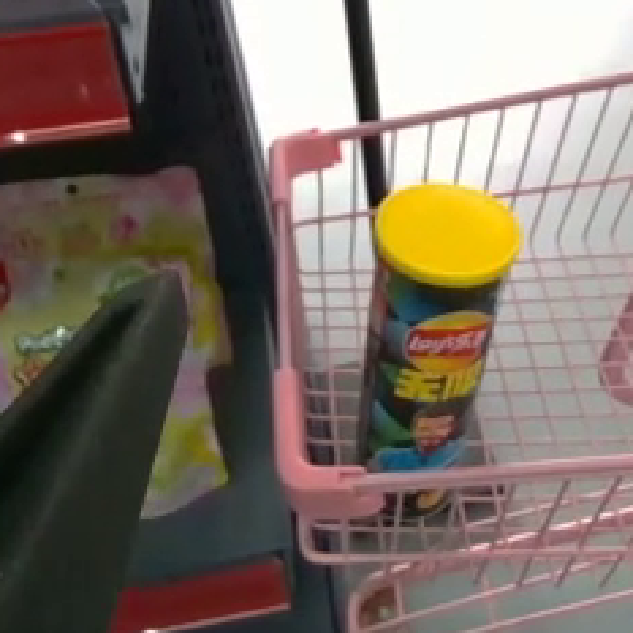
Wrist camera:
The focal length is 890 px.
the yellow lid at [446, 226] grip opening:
6.6 centimetres
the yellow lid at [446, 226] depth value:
41.0 centimetres
